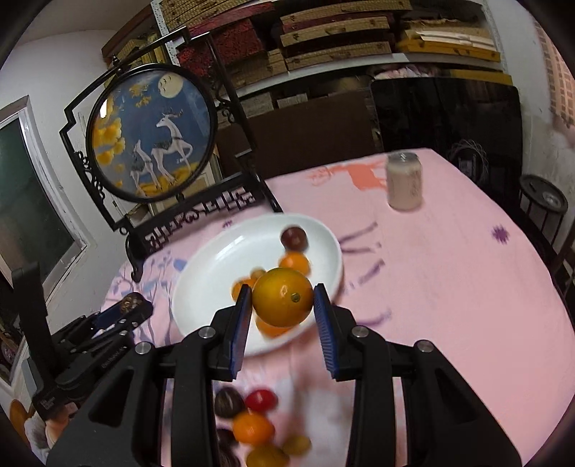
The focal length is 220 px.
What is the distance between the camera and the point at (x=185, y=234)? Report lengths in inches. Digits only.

20.3

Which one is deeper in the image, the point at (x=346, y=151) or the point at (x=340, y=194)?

point at (x=346, y=151)

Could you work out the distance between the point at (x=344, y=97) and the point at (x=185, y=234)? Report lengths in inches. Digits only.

36.2

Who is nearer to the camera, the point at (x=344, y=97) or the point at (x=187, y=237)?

point at (x=187, y=237)

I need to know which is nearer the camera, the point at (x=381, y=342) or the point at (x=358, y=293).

point at (x=381, y=342)

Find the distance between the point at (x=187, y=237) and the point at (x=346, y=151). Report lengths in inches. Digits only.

34.4

